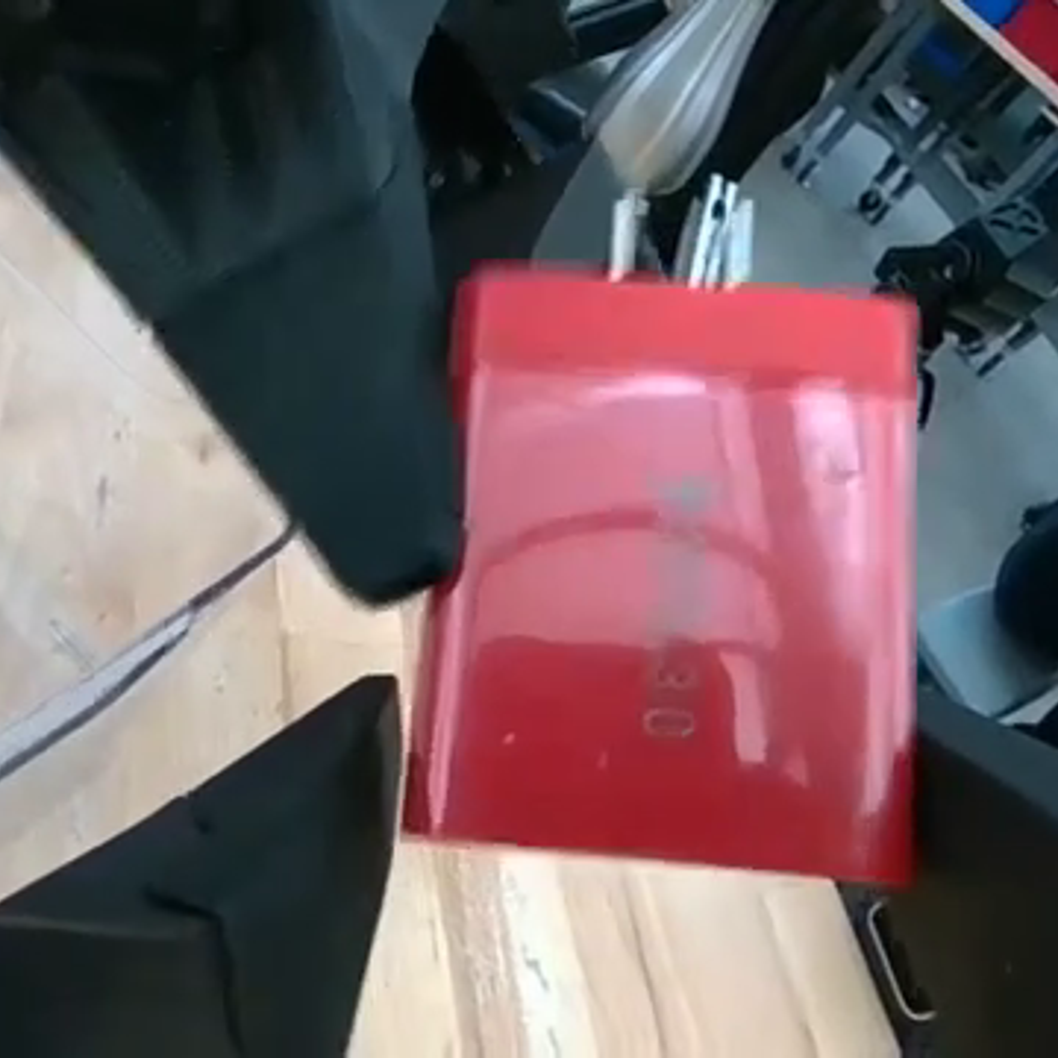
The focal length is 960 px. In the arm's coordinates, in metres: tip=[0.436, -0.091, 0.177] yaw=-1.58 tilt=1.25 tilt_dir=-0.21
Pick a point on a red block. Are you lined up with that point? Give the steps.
Red block: pixel (671, 574)
Spot straight below the gripper: (613, 704)
Error right in the image ~ -0.007 m, after correcting for the viewing angle (in raw pixels, the point is right of the landing spot)
Error up in the image ~ -0.002 m
Image right, in the arm's axes = (cos(yaw), sin(yaw)) = (cos(-1.58), sin(-1.58)) = (-0.009, -1.000)
Image up, in the arm's axes = (-sin(yaw), cos(yaw)) = (1.000, -0.009)
Move = error right * image right + error up * image up = -0.007 * (-0.009, -1.000) + (-0.002) * (1.000, -0.009) = (-0.002, 0.007) m
Goal = tip + move = (0.436, -0.091) + (-0.002, 0.007) = (0.434, -0.084) m
Length of the move = sqrt((-0.002)**2 + 0.007**2) = 0.007 m
Lined up (within 0.02 m)? 0.007 < 0.02, so yes
